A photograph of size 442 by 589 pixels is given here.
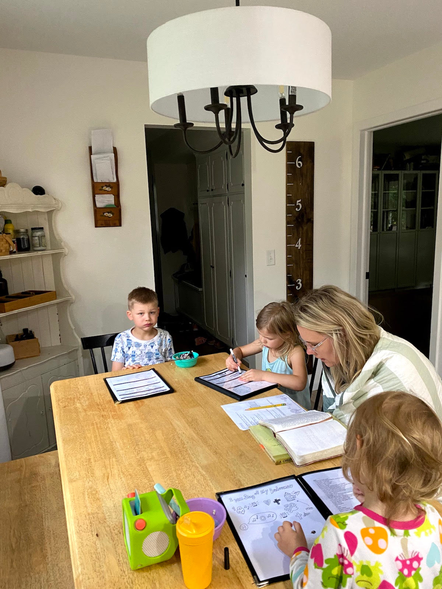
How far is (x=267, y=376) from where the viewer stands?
1.94 metres

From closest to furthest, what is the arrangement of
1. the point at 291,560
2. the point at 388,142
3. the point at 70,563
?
the point at 291,560, the point at 70,563, the point at 388,142

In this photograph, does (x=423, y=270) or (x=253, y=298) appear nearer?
(x=253, y=298)

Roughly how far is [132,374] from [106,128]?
67.1 inches

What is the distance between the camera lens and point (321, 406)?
3730 mm

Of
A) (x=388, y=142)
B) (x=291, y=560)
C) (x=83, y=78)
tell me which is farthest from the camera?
(x=388, y=142)

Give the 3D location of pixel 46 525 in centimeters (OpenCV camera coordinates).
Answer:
(-59, 78, 150)

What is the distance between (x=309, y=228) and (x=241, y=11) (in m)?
2.73

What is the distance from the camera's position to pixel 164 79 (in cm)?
105

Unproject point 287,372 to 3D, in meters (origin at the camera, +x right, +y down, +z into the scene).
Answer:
(0.32, 0.38, 2.12)

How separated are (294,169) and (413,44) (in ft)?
3.63

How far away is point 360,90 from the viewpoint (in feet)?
11.4

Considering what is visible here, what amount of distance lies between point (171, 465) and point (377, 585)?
2.24 feet

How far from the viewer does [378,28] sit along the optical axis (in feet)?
8.16

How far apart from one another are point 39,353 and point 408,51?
3.06 metres

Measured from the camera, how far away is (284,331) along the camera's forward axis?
2.01 m

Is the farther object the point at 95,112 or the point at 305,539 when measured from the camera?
the point at 95,112

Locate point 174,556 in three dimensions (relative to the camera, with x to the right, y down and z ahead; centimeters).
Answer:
(-10, 58, 98)

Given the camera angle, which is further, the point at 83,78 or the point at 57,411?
the point at 83,78

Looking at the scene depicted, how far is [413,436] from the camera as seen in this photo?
0.77 meters

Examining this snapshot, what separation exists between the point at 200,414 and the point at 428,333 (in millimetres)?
4351

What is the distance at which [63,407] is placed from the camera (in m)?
1.76

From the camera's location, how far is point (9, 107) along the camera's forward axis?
106 inches
